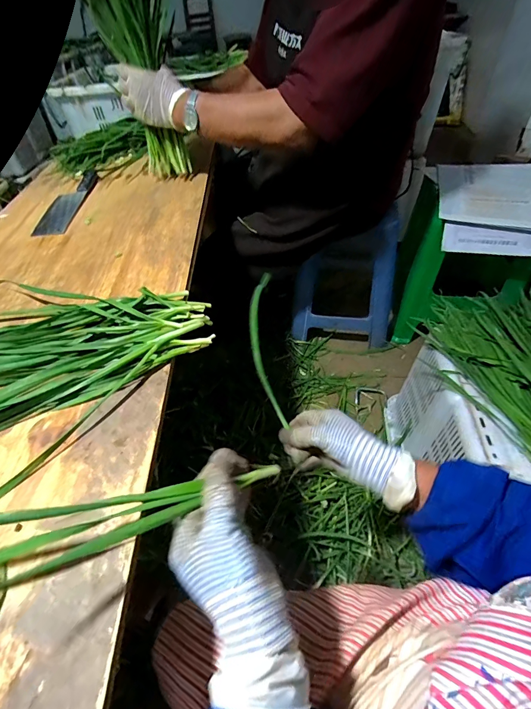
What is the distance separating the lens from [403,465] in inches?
14.77

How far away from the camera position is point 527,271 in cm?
136.2

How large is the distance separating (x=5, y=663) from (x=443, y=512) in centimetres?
39.1

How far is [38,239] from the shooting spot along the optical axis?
2.188 ft

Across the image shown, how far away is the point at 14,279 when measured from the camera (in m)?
0.572

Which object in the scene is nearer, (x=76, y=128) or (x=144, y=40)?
(x=144, y=40)

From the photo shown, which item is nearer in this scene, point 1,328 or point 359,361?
point 1,328

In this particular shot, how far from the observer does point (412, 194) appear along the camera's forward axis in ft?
4.241

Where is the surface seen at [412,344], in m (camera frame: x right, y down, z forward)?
(0.492, -0.035, 1.151)

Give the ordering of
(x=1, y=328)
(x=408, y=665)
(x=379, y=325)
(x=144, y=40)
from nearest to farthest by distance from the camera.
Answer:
(x=408, y=665)
(x=1, y=328)
(x=144, y=40)
(x=379, y=325)

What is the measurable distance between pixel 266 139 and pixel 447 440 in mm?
663

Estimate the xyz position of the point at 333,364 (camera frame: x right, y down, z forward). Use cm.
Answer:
(23.0, 3.5, 117.1)

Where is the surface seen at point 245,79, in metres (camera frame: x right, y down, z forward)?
(-0.051, -0.709, 0.890)

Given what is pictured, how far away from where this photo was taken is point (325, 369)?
45.90 inches

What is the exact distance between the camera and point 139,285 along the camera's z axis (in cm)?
53.9

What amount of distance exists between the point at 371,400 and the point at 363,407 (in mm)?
38

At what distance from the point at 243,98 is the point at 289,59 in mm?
183

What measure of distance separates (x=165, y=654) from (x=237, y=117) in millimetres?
797

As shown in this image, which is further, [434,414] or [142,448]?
[434,414]

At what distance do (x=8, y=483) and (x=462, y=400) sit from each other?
2.240 ft

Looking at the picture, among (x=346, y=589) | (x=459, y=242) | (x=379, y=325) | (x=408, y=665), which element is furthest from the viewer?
(x=379, y=325)

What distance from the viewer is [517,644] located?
20.0cm

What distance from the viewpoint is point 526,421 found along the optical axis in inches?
22.76
